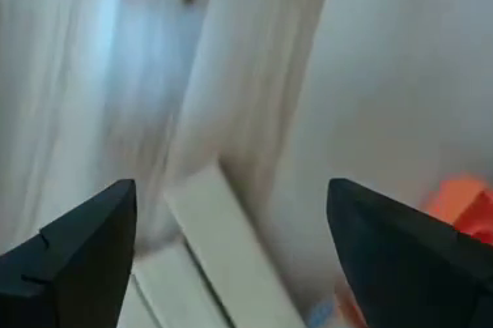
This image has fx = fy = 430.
> Which side of the gripper jaws is the orange block seen at 487,220 on in the image, right or left?
1. left
2. right
2
> After the gripper moves 5.2 centimeters in its pointing direction, are the fingertips short of the point level with the orange block seen at 487,220?
1. Yes
2. No
2
